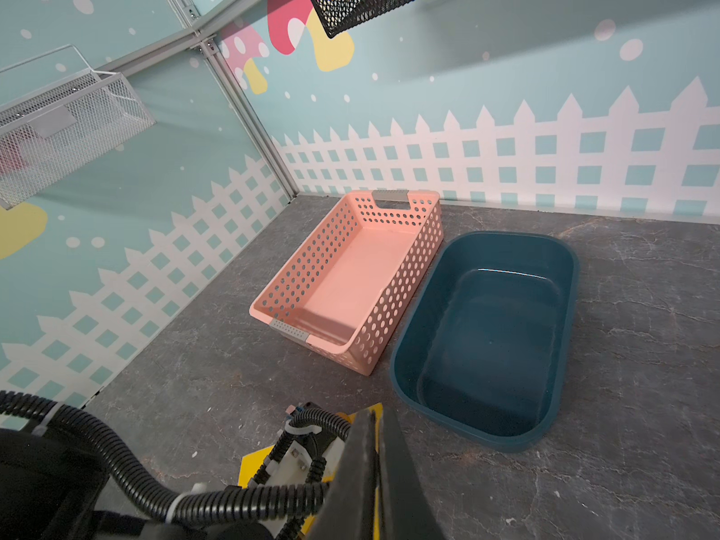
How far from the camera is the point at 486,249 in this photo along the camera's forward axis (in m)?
0.420

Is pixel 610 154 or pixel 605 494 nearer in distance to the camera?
pixel 605 494

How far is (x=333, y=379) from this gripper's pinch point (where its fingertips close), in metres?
0.358

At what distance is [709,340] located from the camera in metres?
0.285

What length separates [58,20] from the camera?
0.564m

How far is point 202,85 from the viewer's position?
746 mm

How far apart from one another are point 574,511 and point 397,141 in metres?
0.581

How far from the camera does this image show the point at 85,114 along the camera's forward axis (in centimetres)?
50.0

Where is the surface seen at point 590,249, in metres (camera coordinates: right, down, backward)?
(0.321, -0.027, -0.401)

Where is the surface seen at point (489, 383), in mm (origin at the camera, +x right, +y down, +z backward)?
(148, 120, -340)

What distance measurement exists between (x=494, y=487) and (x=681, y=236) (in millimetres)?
373

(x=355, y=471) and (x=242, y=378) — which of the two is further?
(x=242, y=378)

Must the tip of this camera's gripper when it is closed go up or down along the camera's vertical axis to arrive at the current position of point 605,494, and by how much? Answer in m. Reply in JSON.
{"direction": "down", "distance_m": 0.131}

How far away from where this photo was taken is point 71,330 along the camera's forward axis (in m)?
0.662

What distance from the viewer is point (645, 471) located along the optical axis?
249mm

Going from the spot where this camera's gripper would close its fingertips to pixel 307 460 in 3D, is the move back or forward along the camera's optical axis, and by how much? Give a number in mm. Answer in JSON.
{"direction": "forward", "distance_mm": 151}

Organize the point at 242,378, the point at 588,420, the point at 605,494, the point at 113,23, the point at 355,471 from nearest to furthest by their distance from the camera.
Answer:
the point at 355,471, the point at 605,494, the point at 588,420, the point at 242,378, the point at 113,23

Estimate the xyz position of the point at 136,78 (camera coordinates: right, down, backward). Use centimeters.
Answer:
(-47.5, -38.4, -65.6)

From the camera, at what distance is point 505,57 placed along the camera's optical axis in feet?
1.331

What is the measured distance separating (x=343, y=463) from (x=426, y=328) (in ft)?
1.084

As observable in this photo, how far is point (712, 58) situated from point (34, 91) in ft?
3.229

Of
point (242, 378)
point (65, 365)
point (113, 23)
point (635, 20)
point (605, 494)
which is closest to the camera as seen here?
point (605, 494)

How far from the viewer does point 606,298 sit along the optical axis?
1.149ft

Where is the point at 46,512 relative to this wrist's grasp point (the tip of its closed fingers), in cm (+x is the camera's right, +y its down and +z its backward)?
(-15.1, 6.0, -5.8)

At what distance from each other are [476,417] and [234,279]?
0.598 meters

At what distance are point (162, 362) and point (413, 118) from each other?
663 mm

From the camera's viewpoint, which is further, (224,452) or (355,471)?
(224,452)
